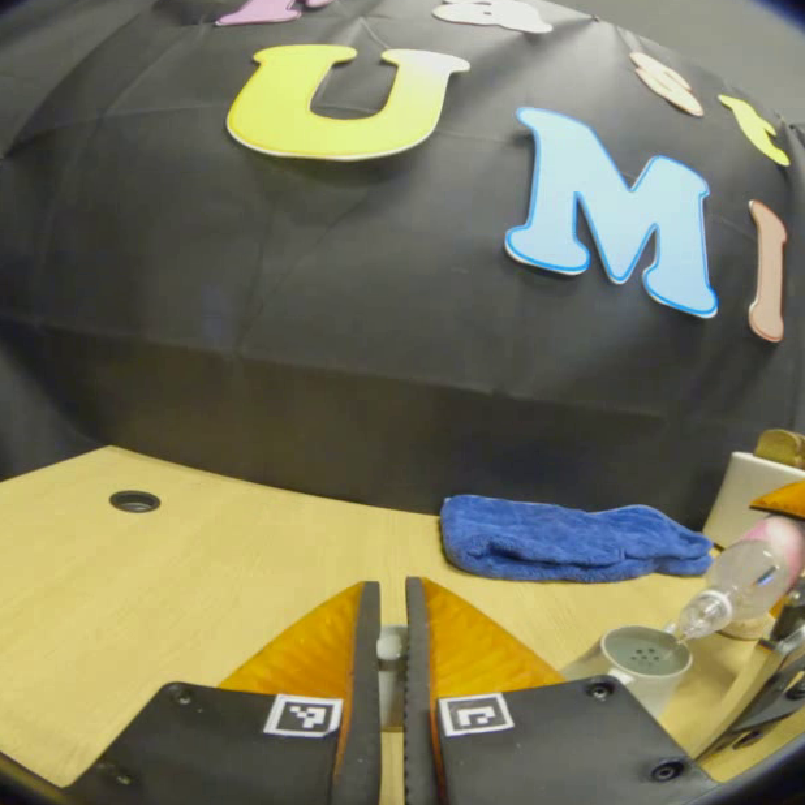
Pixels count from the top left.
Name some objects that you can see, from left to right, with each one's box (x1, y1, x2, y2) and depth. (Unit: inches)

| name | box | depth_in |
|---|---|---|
| yellow letter U | [228, 44, 469, 160] | 18.6 |
| blue towel | [440, 495, 711, 582] | 16.3 |
| blue letter M | [505, 108, 718, 318] | 20.0 |

